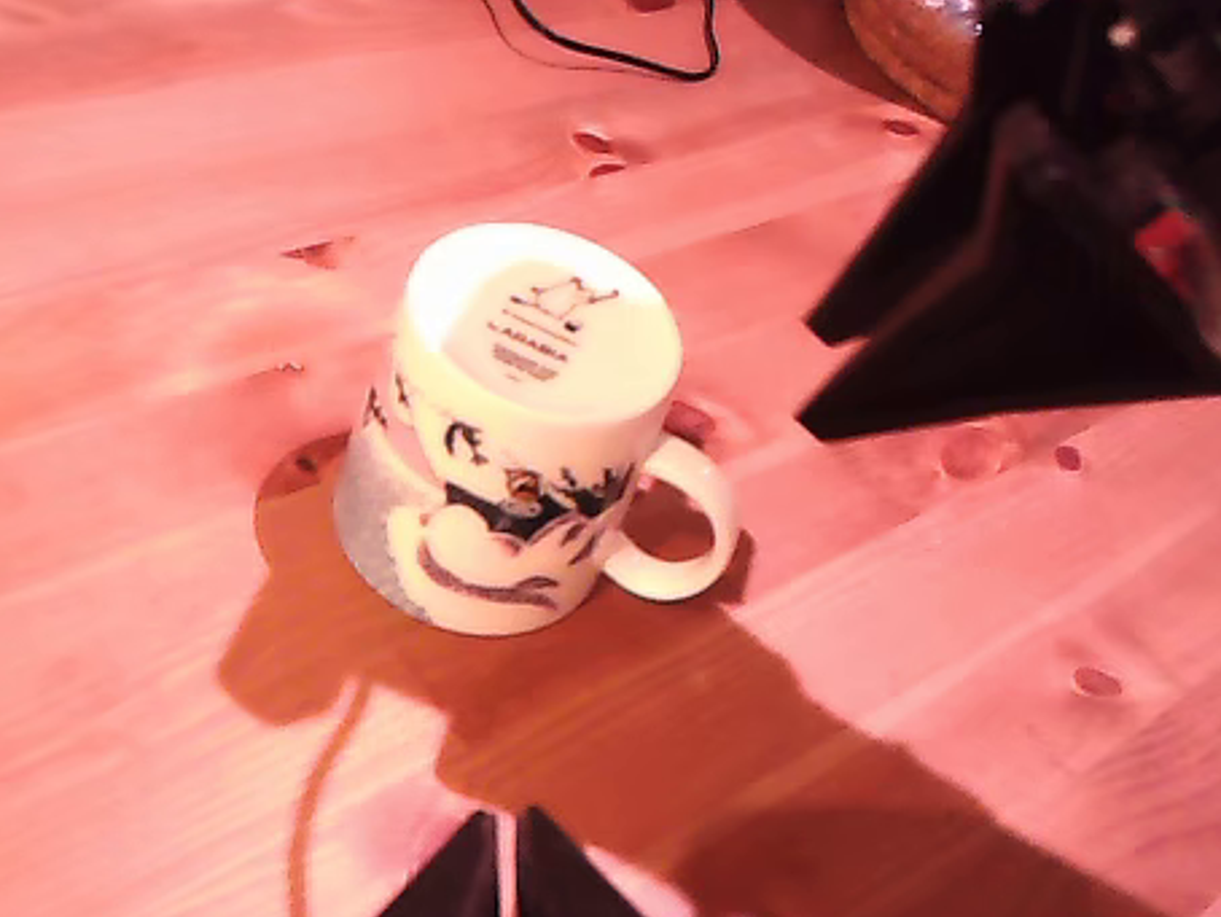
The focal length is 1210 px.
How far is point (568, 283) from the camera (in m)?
0.31
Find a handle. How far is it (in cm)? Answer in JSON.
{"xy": [676, 461], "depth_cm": 31.4}
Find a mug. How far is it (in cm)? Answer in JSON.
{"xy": [509, 426], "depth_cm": 28.5}
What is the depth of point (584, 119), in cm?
50.7
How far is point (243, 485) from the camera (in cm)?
35.1
